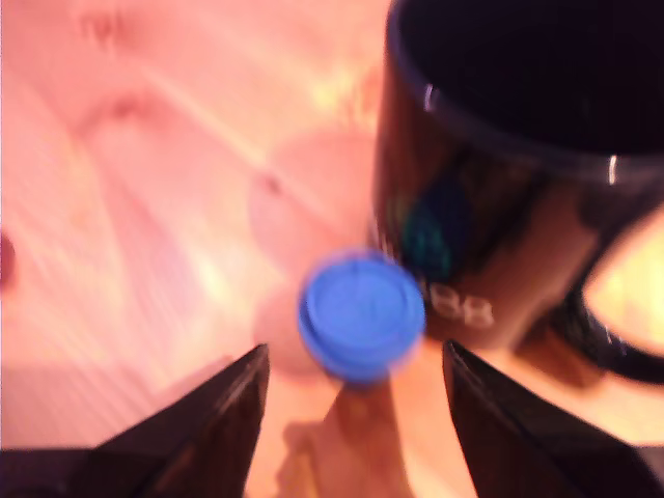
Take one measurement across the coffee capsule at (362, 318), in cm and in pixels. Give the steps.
Actual span: about 3.6 cm
Edges: (314, 272), (404, 357)
Apparent span = sqrt((404 - 314)^2 + (357 - 272)^2) = 124 px
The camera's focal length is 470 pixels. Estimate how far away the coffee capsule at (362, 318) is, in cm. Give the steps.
Distance = focal length * actual span / apparent span = 470 * 3.6 / 124 = 13.6 cm
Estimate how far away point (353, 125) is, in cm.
24.6
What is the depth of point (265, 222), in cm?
21.1
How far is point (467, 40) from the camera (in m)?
0.15
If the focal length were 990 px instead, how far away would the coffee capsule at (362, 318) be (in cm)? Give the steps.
Distance = focal length * actual span / apparent span = 990 * 3.6 / 124 = 28.7 cm
